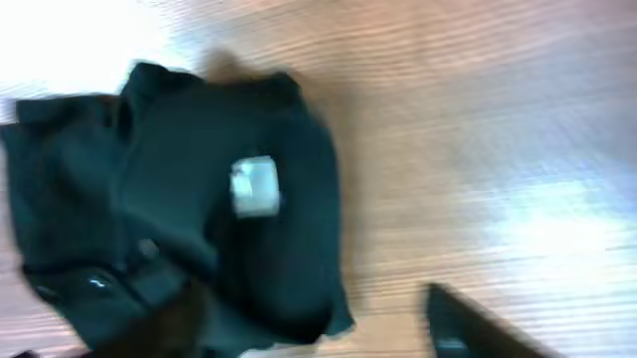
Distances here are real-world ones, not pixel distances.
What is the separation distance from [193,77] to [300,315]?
17.3 cm

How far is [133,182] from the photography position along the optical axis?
7.10 inches

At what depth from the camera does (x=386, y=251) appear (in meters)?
0.225

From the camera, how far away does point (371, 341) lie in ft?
0.838

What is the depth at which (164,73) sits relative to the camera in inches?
7.74

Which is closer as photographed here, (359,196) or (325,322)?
(359,196)

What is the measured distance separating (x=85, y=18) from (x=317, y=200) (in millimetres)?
180

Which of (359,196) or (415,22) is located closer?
(415,22)

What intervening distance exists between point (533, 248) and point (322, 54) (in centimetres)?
18.4

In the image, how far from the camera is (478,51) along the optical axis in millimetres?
174

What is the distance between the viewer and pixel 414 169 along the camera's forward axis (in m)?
0.202

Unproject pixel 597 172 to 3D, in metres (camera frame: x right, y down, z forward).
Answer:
(0.166, -0.003, 0.188)

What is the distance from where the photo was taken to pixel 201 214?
0.183 metres

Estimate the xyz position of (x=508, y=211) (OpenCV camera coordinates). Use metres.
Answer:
(0.122, 0.021, 0.204)

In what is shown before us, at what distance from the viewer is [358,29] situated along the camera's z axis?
17.8 cm

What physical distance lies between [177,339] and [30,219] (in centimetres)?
23.1

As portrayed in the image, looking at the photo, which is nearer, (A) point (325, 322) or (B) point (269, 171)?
(B) point (269, 171)
